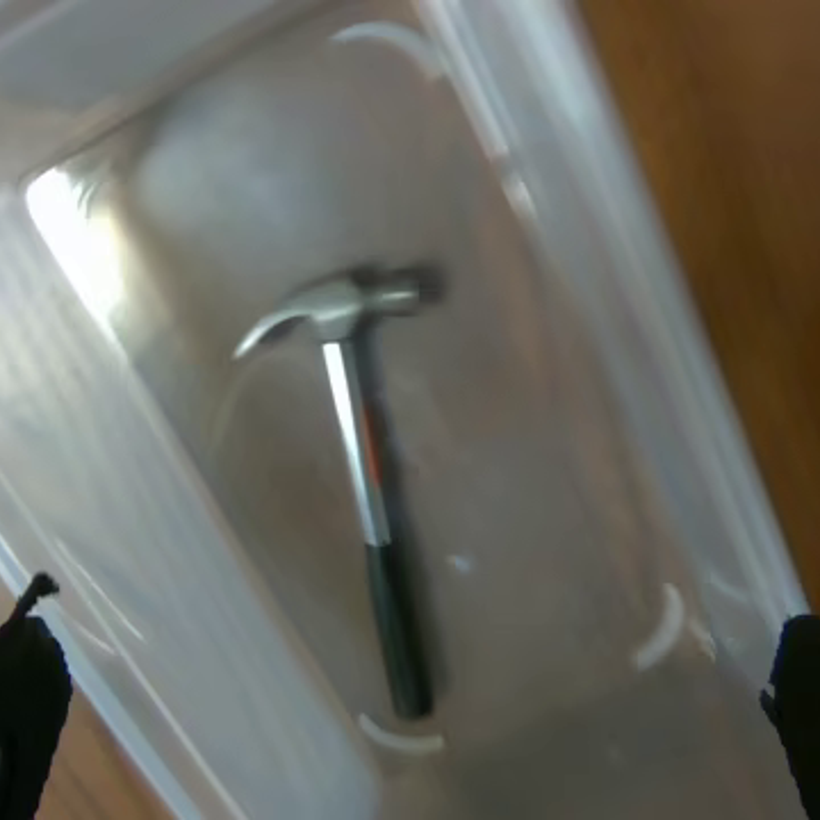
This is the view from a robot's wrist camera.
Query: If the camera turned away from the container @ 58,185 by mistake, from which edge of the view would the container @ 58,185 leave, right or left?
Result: Left.
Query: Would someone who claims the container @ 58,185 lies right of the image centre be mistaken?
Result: Yes.
